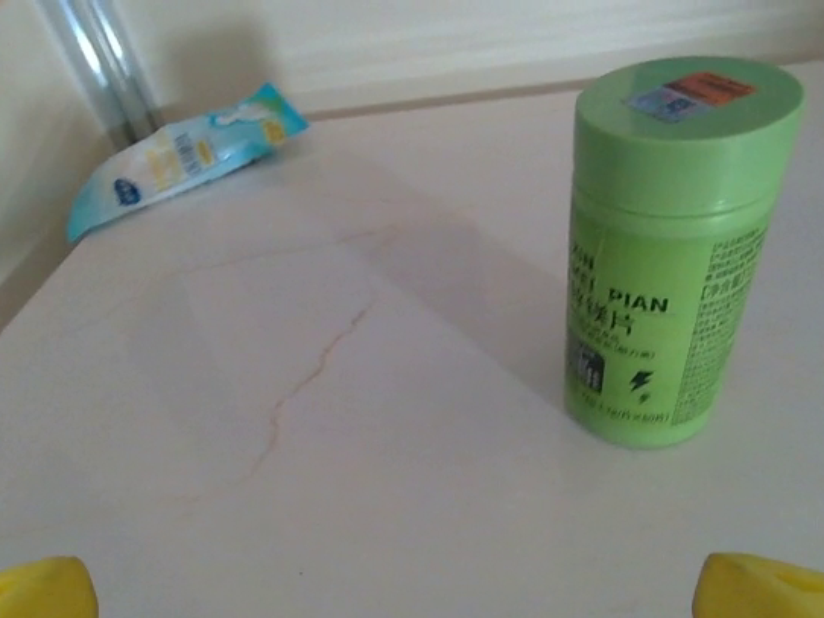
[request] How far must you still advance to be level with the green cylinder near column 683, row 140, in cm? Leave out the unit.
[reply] 6.7
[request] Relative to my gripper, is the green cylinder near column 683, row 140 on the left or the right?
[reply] right
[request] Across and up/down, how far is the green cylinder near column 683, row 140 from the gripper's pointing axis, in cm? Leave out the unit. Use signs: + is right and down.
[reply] 6.3, -6.0
